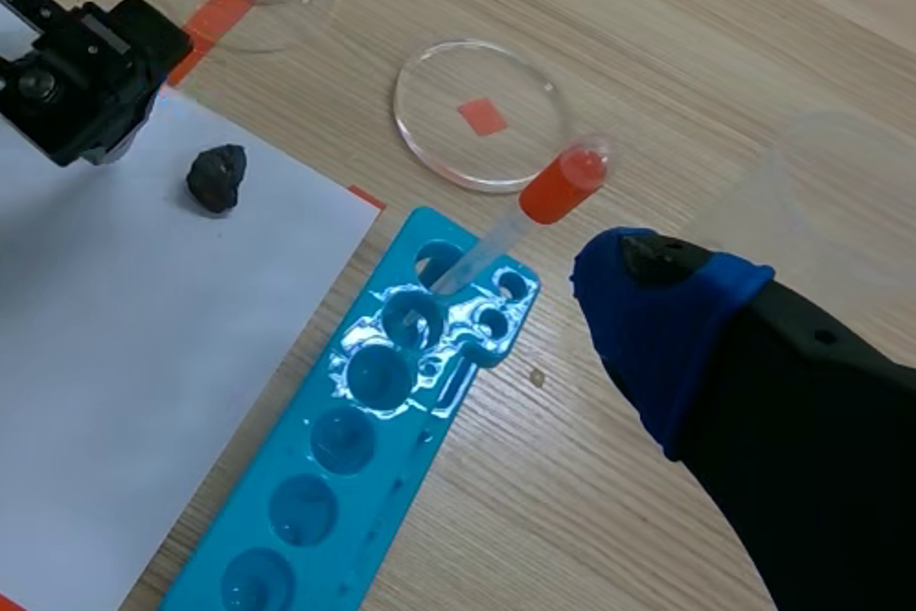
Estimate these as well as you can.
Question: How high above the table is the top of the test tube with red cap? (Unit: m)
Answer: ~0.159 m

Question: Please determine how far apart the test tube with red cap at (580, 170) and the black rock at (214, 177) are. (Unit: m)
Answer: ~0.180 m

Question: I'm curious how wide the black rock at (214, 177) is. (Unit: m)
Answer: ~0.022 m

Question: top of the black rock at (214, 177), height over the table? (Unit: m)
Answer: ~0.019 m

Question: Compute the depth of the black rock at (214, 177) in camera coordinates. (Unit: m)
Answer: ~0.302 m

